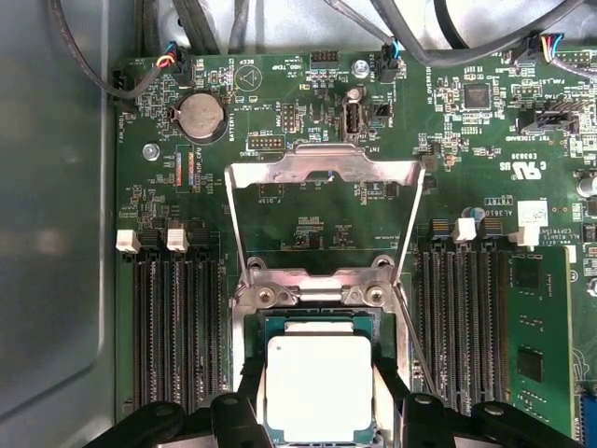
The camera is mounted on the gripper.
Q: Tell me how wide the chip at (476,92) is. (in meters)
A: About 0.011 meters.
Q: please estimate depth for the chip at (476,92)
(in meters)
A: It's about 0.164 meters away.
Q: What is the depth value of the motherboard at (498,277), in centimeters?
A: Estimated at 15.5 centimeters.
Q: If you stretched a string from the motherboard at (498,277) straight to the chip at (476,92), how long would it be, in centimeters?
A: Around 8.2 centimeters.
